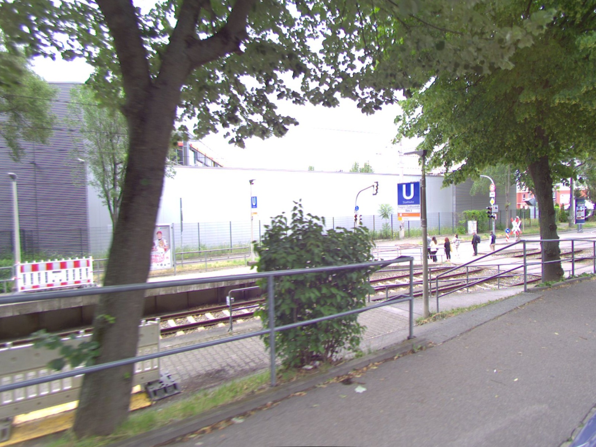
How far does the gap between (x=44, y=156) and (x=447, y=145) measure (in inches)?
1133

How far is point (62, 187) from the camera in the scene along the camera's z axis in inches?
1074

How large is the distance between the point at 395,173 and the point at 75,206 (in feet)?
104

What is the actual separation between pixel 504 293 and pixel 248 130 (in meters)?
10.1

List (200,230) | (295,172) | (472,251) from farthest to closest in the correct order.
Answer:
(295,172) > (200,230) > (472,251)

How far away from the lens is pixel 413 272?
763 inches

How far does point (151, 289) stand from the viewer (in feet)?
45.0

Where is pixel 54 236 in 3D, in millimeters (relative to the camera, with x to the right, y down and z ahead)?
(-17349, 892, 27433)

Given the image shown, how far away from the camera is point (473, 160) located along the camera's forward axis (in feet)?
27.4

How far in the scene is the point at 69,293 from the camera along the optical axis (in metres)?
12.5

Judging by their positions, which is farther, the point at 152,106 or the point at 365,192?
the point at 365,192

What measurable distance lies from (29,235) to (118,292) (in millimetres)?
19167

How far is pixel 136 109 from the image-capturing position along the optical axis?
3179 mm

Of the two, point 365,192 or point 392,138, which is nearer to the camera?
point 392,138

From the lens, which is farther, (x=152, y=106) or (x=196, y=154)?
(x=196, y=154)

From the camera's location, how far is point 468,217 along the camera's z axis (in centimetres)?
4401

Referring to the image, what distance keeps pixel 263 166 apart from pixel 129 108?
103 ft

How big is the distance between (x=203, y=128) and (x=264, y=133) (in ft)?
3.51

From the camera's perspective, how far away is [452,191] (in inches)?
1879

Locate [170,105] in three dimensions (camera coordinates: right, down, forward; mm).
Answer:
(-1107, -986, 3276)

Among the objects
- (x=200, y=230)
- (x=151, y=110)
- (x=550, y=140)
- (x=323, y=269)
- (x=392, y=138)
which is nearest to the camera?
(x=151, y=110)

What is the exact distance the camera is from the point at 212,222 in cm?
3219

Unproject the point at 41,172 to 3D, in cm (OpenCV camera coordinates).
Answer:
(-1817, -352, 2722)
